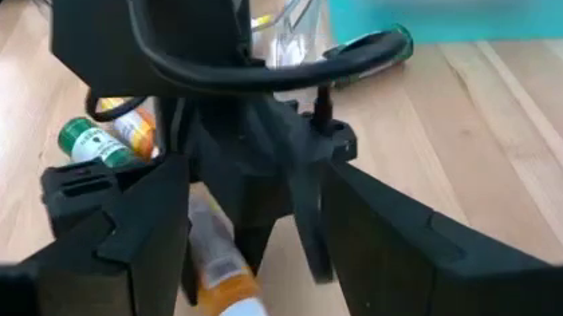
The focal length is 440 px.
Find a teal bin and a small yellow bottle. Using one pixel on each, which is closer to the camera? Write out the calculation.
Teal bin: at (551, 4), depth ≈ 37.8 cm
Small yellow bottle: at (229, 303), depth ≈ 24.8 cm
Compare the depths: 24.8 < 37.8
Closer to the camera: small yellow bottle
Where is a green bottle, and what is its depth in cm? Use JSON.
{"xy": [87, 142], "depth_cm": 34.6}
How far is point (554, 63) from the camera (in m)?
0.38
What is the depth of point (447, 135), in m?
0.34
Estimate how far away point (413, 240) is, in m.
0.07
